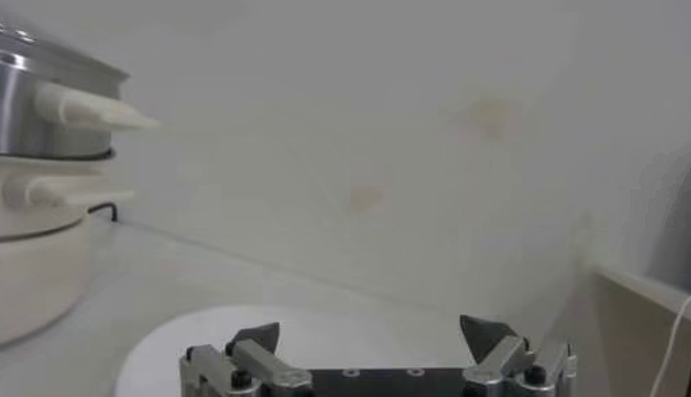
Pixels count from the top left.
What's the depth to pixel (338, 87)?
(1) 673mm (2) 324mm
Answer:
(1) 673mm
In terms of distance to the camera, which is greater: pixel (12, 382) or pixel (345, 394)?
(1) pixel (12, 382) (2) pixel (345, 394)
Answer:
(1) pixel (12, 382)
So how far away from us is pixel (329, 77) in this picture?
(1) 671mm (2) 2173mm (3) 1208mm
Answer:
(1) 671mm
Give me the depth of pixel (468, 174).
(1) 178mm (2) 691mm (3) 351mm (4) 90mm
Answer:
(2) 691mm
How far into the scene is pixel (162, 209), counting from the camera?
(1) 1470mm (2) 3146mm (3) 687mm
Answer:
(3) 687mm
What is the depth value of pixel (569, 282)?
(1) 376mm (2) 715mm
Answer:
(2) 715mm
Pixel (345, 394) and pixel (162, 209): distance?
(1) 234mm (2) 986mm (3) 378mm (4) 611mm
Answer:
(4) 611mm
